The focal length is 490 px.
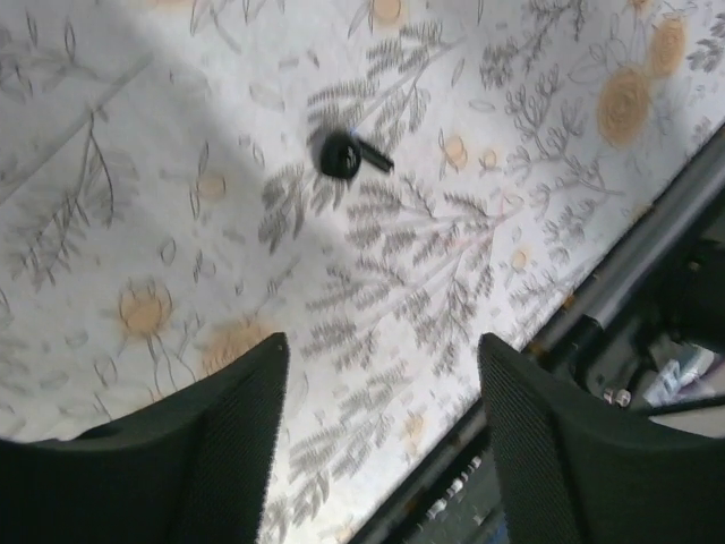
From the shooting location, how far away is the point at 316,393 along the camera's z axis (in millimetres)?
208

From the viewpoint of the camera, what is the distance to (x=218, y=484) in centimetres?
8.8

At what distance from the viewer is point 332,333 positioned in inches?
8.00

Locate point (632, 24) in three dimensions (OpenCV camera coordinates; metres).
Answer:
(0.132, -0.121, 0.229)

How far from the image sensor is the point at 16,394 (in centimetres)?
15.8

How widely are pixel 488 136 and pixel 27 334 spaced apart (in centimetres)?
18.5

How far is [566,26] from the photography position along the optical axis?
0.212 meters

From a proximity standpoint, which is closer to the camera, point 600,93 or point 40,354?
point 40,354

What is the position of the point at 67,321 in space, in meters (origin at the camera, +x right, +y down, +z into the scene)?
(-0.093, 0.016, 0.159)

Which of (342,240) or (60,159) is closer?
(60,159)

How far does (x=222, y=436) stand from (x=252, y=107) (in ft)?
0.372

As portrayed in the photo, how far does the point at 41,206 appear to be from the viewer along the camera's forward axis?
0.483 feet

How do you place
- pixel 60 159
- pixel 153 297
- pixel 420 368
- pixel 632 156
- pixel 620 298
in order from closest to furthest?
pixel 60 159, pixel 153 297, pixel 420 368, pixel 632 156, pixel 620 298

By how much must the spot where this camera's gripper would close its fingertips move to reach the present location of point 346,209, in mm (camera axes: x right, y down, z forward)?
(-13, -45, 41)

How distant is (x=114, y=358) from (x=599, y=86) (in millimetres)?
240

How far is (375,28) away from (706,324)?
25.1 centimetres

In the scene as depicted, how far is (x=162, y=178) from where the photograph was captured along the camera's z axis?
15.9 cm

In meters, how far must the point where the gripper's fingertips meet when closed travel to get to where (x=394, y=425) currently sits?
0.100

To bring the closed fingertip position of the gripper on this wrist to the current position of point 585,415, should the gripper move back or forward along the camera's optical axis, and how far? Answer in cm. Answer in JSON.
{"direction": "back", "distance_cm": 6.8}

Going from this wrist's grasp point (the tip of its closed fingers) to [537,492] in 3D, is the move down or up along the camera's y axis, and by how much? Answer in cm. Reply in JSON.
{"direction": "down", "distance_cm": 2.2}

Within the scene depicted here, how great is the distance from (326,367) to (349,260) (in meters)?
0.047

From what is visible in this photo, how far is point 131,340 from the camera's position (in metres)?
0.169

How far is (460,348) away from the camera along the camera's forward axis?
9.36 inches

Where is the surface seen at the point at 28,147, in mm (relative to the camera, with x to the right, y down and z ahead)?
(-93, -35, 142)

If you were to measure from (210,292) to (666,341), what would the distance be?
0.940 ft

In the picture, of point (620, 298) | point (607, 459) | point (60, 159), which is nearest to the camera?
point (607, 459)
